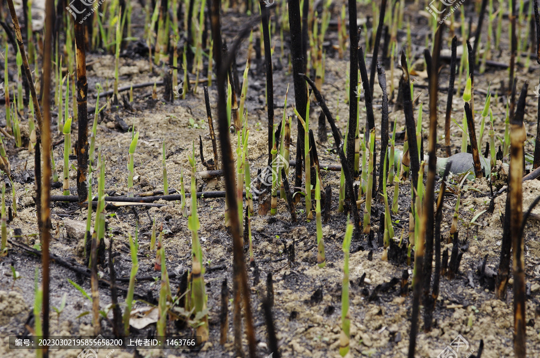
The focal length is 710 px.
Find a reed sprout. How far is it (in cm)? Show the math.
Pixel: (197, 260)
Edges: (193, 147), (202, 340)
Apparent span = √((202 − 193)² + (340 − 147)²) = 193 px
Physical span ≈ 26.3 cm
Distance = focal length × physical span / apparent span = 710 × 26.3 / 193 = 96.8 cm
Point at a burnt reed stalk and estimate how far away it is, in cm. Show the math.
Pixel: (429, 186)
Edges: (412, 357), (438, 27)
Apparent span = √((438 − 412)² + (357 − 27)²) = 331 px
Physical span ≈ 41.7 cm
Distance = focal length × physical span / apparent span = 710 × 41.7 / 331 = 89.4 cm
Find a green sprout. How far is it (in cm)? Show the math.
Pixel: (66, 154)
Edges: (66, 194), (68, 116)
Apparent span = √((68 − 66)² + (194 − 116)²) = 78 px
Physical span ≈ 14.2 cm
Distance = focal length × physical span / apparent span = 710 × 14.2 / 78 = 129.3 cm
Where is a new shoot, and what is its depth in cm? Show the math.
Pixel: (318, 224)
Edges: (316, 169), (321, 267)
Apparent span = √((321 − 316)² + (267 − 169)²) = 98 px
Physical span ≈ 15.5 cm
Distance = focal length × physical span / apparent span = 710 × 15.5 / 98 = 112.3 cm
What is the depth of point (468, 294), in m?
1.072
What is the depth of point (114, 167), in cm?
150.9
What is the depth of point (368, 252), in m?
1.170
